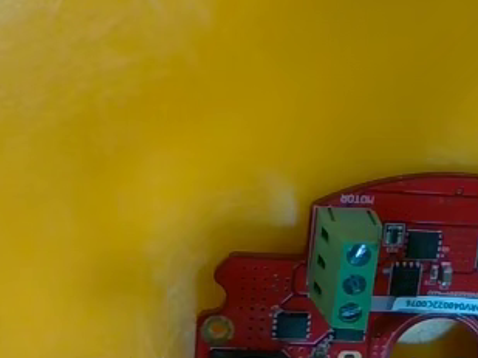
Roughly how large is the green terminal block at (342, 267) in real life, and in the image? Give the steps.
Physical size: about 2.0 cm
Edge pixels: (334, 327), (351, 208)
Apparent size = sqrt((351 - 334)^2 + (327 - 208)^2) = 120 px
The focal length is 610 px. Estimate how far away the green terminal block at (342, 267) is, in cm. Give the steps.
Distance = focal length * physical size / apparent size = 610 * 2.0 / 120 = 10.2 cm
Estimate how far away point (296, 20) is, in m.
0.099
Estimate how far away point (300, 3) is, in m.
0.098
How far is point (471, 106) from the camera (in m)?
0.106
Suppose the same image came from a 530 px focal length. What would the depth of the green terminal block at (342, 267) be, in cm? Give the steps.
Distance = focal length * physical size / apparent size = 530 * 2.0 / 120 = 8.8 cm
